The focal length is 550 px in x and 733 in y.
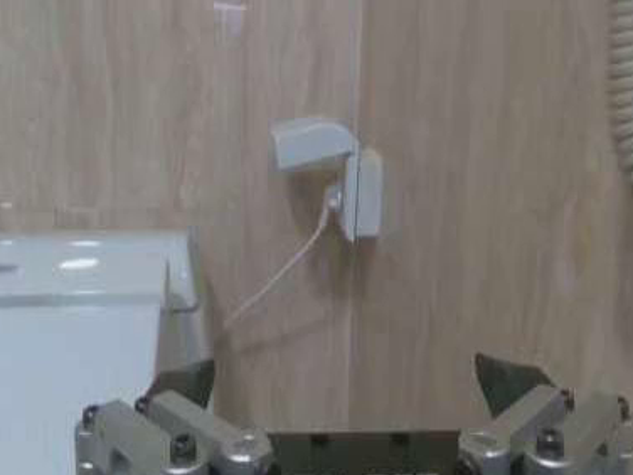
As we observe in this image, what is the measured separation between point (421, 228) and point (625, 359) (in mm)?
331

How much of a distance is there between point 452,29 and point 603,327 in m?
0.291

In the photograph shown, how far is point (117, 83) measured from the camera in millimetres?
838

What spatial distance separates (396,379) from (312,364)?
0.881 feet

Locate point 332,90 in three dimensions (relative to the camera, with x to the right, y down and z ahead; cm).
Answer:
(2.6, -17.7, 86.3)

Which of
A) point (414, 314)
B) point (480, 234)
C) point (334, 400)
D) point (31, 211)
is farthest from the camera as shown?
point (334, 400)

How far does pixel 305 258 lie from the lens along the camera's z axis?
3.034ft

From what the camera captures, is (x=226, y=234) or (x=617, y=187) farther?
(x=226, y=234)

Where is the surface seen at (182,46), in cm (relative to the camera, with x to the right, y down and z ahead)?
(-20.7, -22.3, 84.1)

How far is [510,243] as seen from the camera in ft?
1.452

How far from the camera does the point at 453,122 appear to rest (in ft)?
1.796

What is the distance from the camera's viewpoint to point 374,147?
0.809 metres

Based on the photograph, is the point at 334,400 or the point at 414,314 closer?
the point at 414,314

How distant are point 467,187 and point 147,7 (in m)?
0.549

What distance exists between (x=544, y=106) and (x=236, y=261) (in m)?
0.620

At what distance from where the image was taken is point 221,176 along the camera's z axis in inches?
35.28

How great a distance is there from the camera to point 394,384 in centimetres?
75.1

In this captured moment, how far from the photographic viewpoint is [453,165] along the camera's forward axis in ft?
1.803

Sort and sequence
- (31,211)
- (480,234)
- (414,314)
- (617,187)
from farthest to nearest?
(31,211)
(414,314)
(480,234)
(617,187)

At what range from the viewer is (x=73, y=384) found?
0.502 meters

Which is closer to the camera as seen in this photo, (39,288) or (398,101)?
(39,288)

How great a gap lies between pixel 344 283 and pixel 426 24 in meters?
0.426

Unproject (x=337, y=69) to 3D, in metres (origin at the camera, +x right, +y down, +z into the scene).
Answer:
(0.034, -0.200, 0.860)
